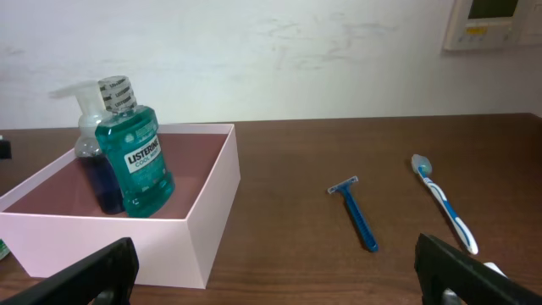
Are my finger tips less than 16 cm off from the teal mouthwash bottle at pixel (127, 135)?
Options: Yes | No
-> No
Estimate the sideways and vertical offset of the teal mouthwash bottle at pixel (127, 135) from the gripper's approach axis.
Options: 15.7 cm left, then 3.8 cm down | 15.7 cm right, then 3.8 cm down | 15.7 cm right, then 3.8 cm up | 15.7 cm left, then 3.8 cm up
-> 15.7 cm left, then 3.8 cm down
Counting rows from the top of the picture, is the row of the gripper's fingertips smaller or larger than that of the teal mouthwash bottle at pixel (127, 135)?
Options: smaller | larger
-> larger
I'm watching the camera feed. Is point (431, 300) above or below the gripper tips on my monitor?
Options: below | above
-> below
